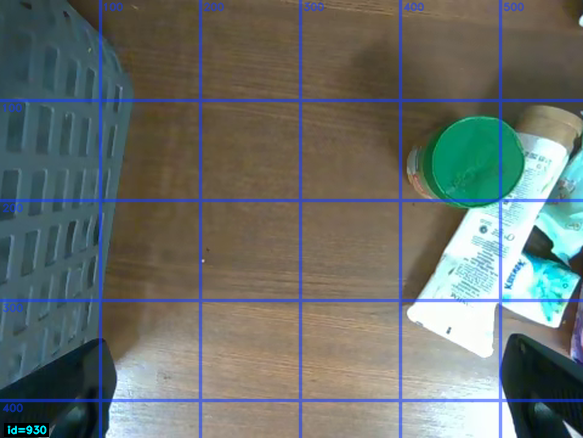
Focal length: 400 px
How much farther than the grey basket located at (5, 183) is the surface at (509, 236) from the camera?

It's 97 mm farther away.

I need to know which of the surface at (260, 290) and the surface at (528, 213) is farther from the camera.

Farther: the surface at (260, 290)

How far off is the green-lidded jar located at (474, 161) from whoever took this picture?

The green-lidded jar located at (474, 161) sits about 271 mm away.

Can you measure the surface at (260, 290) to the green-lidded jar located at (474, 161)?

About 219 mm apart.

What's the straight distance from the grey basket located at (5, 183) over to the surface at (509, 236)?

That's roughly 335 mm.

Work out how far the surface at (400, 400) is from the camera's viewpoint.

The camera is 379 mm from the surface at (400, 400).

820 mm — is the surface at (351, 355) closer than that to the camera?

yes

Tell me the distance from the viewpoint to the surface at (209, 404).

Approximately 393 mm.

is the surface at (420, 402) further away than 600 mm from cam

no

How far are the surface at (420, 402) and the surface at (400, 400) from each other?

Roughly 20 mm.

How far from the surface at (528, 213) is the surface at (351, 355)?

203 mm

